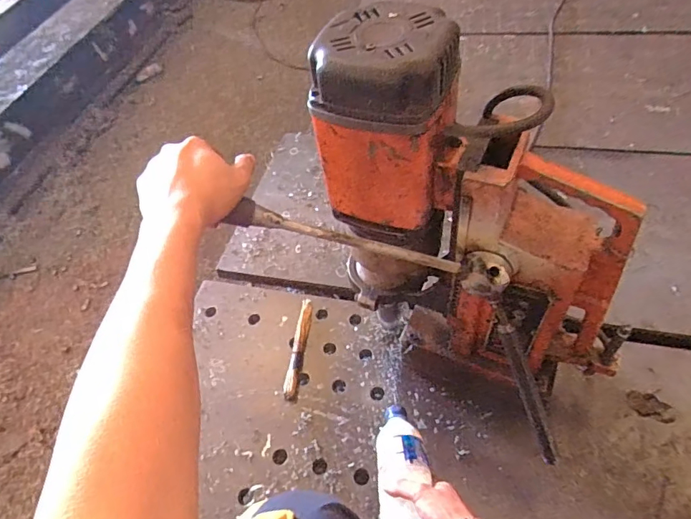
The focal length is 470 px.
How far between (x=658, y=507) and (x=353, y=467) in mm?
439

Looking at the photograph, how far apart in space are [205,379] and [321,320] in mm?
243

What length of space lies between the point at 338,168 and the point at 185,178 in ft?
0.591

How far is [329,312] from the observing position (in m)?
0.938

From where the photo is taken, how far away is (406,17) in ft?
1.492

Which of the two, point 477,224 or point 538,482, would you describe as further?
point 538,482

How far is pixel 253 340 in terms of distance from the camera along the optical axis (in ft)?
2.984

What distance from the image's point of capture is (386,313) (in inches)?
32.43

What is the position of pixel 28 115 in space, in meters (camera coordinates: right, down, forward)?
(-1.545, -0.699, 2.252)

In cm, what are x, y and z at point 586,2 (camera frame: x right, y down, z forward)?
(70.7, -75.3, 139.2)

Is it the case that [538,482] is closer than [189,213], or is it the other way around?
[189,213]

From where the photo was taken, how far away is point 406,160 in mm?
473

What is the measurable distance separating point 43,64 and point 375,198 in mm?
2497

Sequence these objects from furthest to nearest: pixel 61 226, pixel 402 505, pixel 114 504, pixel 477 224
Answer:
1. pixel 61 226
2. pixel 402 505
3. pixel 477 224
4. pixel 114 504

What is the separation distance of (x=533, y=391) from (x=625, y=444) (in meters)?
0.251

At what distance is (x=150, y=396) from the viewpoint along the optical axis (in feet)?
0.846

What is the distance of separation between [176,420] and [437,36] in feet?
1.263

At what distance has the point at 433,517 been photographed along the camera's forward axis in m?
0.516

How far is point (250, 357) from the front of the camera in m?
0.887

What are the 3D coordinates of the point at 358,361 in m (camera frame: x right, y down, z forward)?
(0.023, 0.187, 0.860)

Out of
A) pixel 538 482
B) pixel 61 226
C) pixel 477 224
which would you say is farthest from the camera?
pixel 61 226

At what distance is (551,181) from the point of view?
1.640 ft
